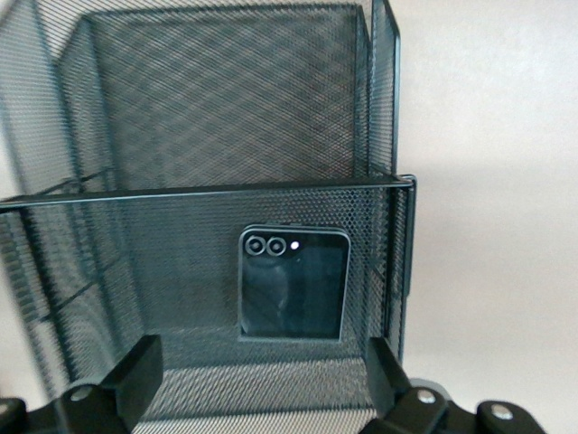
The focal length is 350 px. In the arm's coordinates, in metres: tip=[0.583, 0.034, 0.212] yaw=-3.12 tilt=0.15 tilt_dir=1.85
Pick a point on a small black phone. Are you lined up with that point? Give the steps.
Small black phone: at (292, 266)
Spot straight below the gripper: (269, 281)
Gap right in the image ≈ 0.015 m
Gap up in the image ≈ 0.010 m
Image right, in the arm's axes = (cos(yaw), sin(yaw)) = (cos(-3.12), sin(-3.12)) = (-1.000, -0.022)
Image up, in the arm's axes = (-sin(yaw), cos(yaw)) = (0.022, -1.000)
Move = gap right × image right + gap up × image up = 0.015 × (-1.000, -0.022) + 0.010 × (0.022, -1.000) = (-0.015, -0.010) m
Goal = tip + move = (0.583, 0.034) + (-0.015, -0.010) = (0.568, 0.024) m
Length of the move = √((-0.015)² + (-0.010)²) = 0.018 m
Lined up (within 0.02 m)? 0.018 < 0.02, so yes
